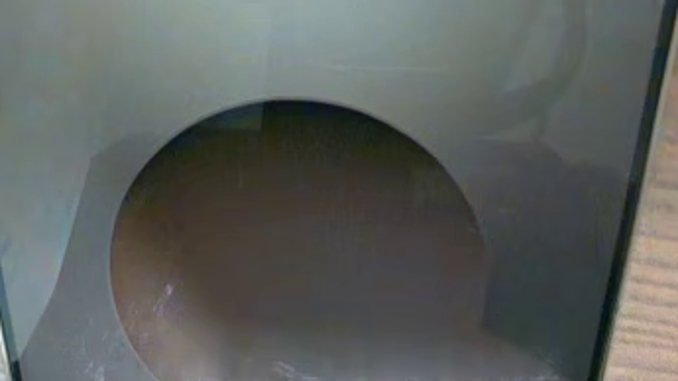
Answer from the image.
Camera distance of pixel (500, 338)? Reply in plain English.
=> Depth: 8.7 cm.
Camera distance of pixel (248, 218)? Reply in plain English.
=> Depth: 8.2 cm.
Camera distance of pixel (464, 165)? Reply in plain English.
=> Depth: 8.1 cm.
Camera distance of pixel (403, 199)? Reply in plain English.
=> Depth: 8.2 cm.
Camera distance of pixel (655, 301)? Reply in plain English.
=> Depth: 13.2 cm.
